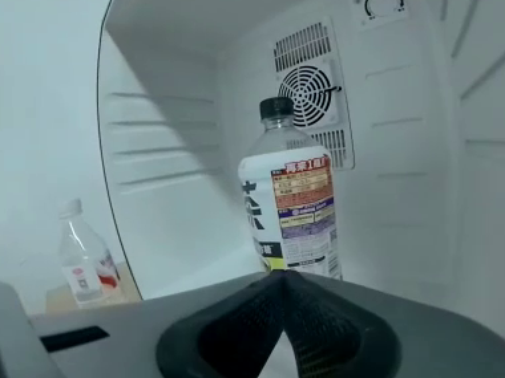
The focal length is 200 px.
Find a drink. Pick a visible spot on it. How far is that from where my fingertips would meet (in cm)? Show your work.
Where the fingertips would meet: at (269, 264), depth ≈ 10.7 cm
Drink: at (291, 203), depth ≈ 14.5 cm
Ahead = object depth - fingertip depth = 14.5 - 10.7 = 3.8 cm
Right of the fingertips ≈ 1.4 cm
Down from the fingertips ≈ -2.9 cm
Total distance = √(ahead² + right² + down²) = √(3.8² + 1.4² + (-2.9)²) = 5.0 cm
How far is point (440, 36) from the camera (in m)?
0.152
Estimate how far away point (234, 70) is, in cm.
32.6
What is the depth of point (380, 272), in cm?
23.4
